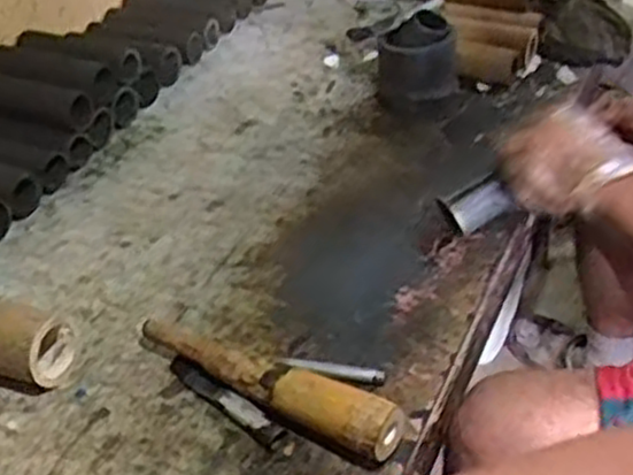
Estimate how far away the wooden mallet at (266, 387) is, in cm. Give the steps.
Opposite edges: (144, 322), (398, 448)
Physical size across the line of sight ≈ 26.2 cm
Size in pixels = √((398 − 144)² + (448 − 322)²) = 284 px
Focal length ≈ 860 px
Distance = focal length × physical size ÷ size in pixels = 860 × 26.2 ÷ 284 = 79.3 cm
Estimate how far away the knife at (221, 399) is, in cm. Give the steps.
Opposite edges: (172, 360), (281, 442)
Physical size across the line of sight ≈ 12.6 cm
Size in pixels = √((281 − 172)² + (442 − 360)²) = 136 px
Distance = focal length × physical size ÷ size in pixels = 860 × 12.6 ÷ 136 = 79.7 cm
